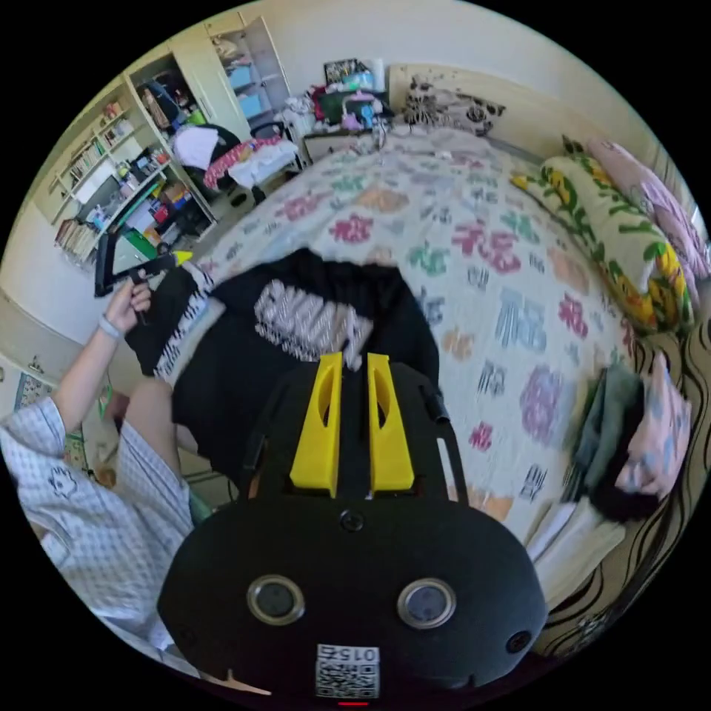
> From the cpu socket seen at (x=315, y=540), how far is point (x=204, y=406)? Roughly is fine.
I'd need a view that shows the cpu socket, and this one doesn't.
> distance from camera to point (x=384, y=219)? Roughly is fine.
The image puts point (x=384, y=219) at a depth of 22 inches.
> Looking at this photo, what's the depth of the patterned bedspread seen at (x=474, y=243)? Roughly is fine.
The camera is separated from the patterned bedspread seen at (x=474, y=243) by 19 inches.
